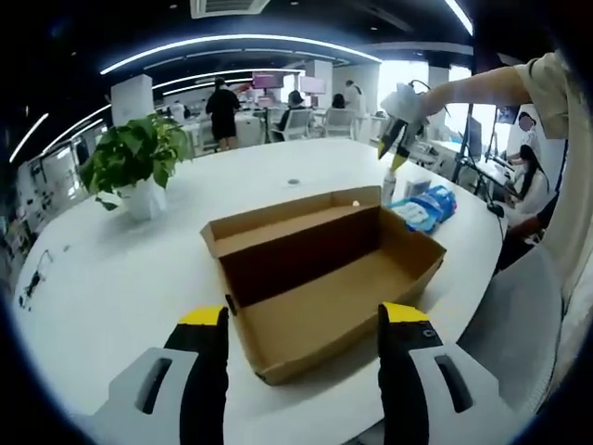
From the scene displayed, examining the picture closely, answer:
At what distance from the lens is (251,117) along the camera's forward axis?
2.844 meters

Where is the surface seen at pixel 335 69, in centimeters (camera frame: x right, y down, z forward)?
(110.4, -517.2, 519.1)

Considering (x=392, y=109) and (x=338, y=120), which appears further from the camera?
(x=338, y=120)

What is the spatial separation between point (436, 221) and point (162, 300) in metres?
0.610

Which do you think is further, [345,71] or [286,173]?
[345,71]

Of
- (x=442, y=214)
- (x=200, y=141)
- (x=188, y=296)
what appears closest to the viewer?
(x=188, y=296)

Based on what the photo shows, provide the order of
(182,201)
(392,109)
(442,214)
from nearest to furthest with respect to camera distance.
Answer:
(392,109) → (442,214) → (182,201)

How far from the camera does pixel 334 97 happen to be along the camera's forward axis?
271.4 centimetres

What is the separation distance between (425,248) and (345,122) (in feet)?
10.239

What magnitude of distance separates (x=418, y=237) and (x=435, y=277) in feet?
0.350

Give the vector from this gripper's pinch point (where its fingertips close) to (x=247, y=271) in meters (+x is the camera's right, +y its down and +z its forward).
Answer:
(-0.074, 0.018, 0.130)

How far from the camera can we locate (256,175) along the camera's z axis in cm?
67.6

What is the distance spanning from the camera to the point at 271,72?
8.608 ft

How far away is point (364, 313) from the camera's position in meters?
0.254

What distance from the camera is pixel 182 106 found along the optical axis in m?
3.929

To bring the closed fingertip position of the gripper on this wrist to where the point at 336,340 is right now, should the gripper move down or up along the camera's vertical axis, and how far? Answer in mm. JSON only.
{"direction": "down", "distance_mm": 61}

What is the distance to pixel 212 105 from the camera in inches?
84.45

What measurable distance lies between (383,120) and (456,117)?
191.8 centimetres

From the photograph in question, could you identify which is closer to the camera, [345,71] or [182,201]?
[182,201]

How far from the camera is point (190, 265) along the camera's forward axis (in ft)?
1.059

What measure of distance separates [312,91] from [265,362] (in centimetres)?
400.4

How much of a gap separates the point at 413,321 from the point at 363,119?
4076mm

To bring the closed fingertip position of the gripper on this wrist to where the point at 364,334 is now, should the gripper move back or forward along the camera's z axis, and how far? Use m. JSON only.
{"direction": "forward", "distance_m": 0.081}

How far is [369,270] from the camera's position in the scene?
0.325m

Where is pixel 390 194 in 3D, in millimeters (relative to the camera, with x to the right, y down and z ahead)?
(223, -68, 466)

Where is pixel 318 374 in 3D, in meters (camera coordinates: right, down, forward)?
(0.018, 0.187, 0.184)

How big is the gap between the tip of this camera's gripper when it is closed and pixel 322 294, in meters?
0.177
